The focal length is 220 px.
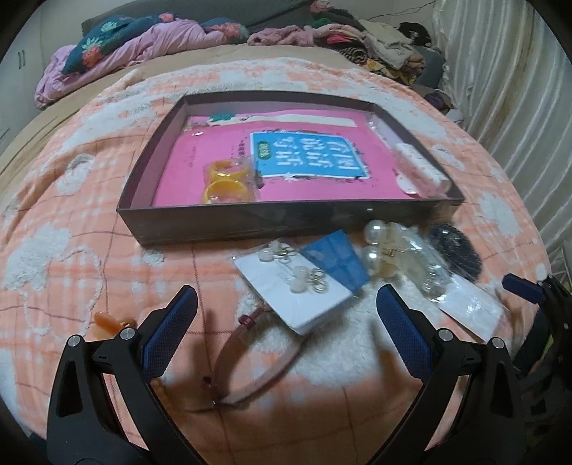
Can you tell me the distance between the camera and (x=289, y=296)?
0.106 meters

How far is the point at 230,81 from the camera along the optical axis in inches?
15.78

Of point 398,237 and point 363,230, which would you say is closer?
point 398,237

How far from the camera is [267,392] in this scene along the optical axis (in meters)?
0.103

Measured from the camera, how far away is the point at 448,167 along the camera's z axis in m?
0.270

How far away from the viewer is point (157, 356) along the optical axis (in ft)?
0.202

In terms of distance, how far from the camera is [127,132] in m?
0.224

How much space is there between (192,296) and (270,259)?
0.052 metres

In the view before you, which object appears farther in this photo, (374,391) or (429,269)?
(429,269)

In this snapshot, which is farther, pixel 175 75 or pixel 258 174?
pixel 175 75

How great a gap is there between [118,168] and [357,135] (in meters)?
0.315

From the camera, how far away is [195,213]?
0.416 feet

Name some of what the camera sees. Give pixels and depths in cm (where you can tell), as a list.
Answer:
- dark shallow box (286, 218): 14.5 cm
- white earring card (297, 290): 10.8 cm
- white packet (422, 172): 18.6 cm
- pink strap (267, 377): 10.8 cm
- orange spiral hair tie (107, 322)
- blue card (336, 258): 13.6 cm

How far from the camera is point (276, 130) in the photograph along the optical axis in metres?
0.254

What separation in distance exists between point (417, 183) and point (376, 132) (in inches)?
5.75

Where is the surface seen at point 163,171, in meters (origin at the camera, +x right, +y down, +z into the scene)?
(-0.124, -0.058, 0.194)

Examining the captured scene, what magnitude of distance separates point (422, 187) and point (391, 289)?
146mm

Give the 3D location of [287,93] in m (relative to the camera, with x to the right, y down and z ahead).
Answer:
(0.003, -0.195, 0.279)
